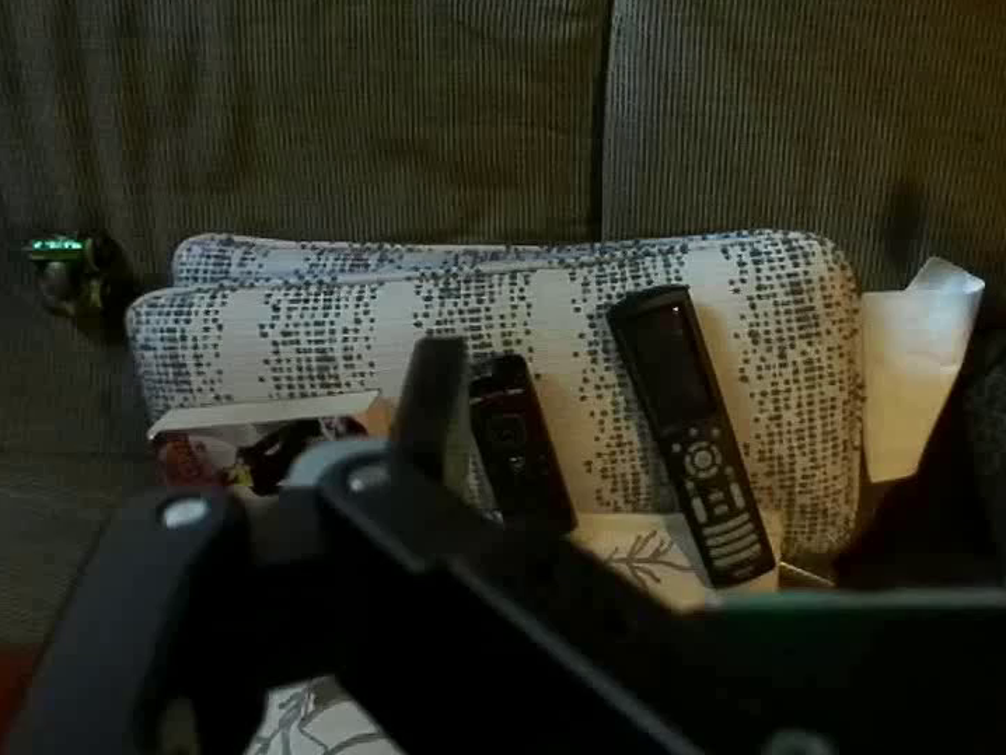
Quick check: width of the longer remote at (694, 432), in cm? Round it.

Just about 6 cm.

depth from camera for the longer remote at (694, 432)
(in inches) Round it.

About 29 in from the camera.

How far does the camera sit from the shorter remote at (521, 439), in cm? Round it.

The camera is 75 cm from the shorter remote at (521, 439).

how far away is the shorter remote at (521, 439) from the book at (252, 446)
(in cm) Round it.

That's roughly 20 cm.

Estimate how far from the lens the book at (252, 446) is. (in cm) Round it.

About 77 cm.

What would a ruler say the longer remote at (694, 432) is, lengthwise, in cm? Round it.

That's around 22 cm.

